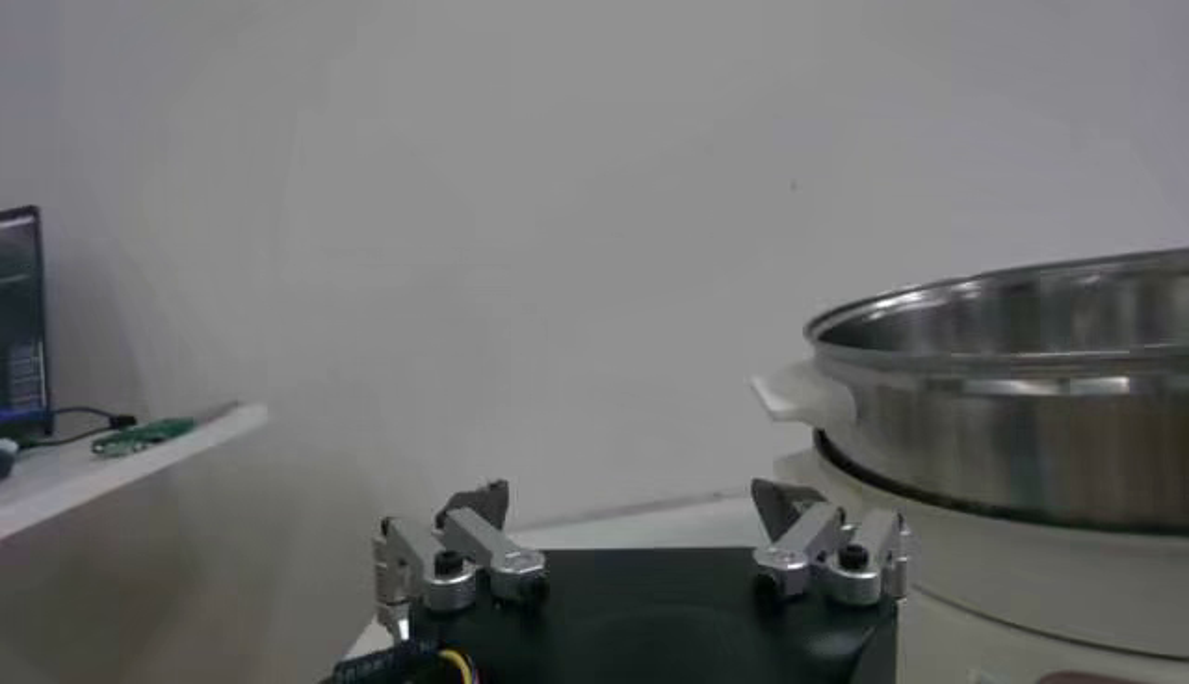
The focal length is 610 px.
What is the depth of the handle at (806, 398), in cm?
32.8
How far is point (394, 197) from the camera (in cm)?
67.3
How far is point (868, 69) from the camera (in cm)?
61.0
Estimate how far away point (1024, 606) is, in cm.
26.9
